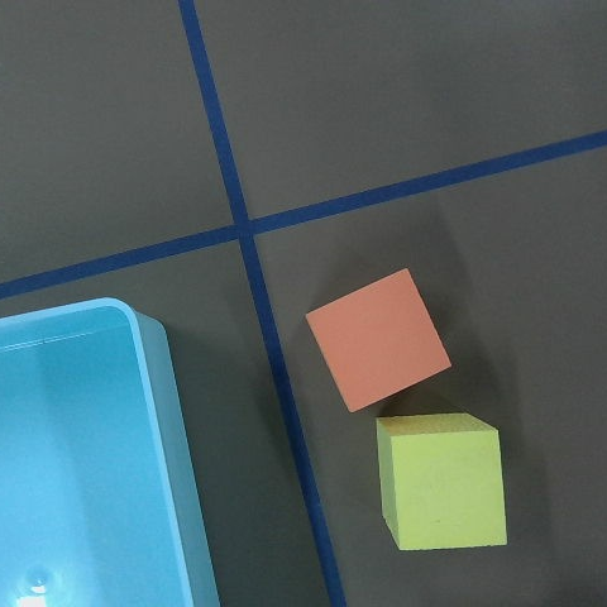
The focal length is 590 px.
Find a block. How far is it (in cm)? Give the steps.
Position in the image: (438, 460)
Endpoints: (437, 415), (445, 547)
Size in the image = √((445 - 437)² + (547 - 415)²) = 132 px
Real size ≈ 7.7 cm
Distance = focal length · real size / size in the image = 590 · 7.7 / 132 = 34.4 cm
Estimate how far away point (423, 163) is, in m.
0.39
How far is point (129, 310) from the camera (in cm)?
28.7
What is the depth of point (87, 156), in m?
0.39
